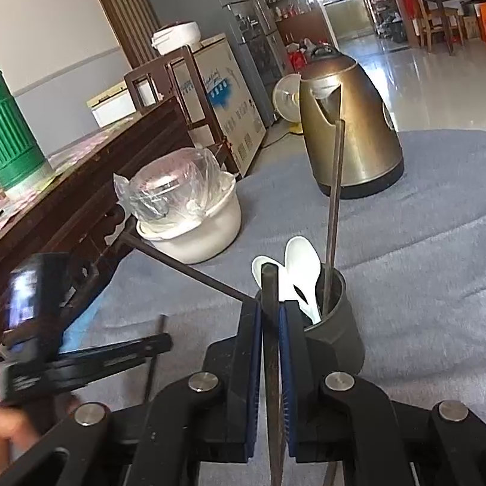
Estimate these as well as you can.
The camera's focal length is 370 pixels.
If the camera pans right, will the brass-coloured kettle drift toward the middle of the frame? yes
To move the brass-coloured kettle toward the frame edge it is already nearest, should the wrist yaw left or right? left
